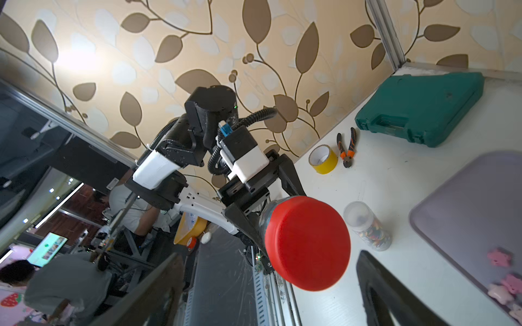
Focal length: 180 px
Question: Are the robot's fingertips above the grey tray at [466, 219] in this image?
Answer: No.

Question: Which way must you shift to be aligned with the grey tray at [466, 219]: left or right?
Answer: That's right.

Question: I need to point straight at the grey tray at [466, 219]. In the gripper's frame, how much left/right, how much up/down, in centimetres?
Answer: It's 37.1 centimetres right and 15.6 centimetres down in the gripper's frame.

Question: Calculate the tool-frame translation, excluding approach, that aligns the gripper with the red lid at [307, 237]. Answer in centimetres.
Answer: The in-plane displacement from the gripper axis to the red lid at [307, 237] amounts to 3.0 centimetres right and 2.0 centimetres down.

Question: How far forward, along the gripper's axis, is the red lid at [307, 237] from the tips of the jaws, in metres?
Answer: 0.035 metres more.

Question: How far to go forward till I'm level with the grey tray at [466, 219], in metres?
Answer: 0.197 metres from the fingertips.

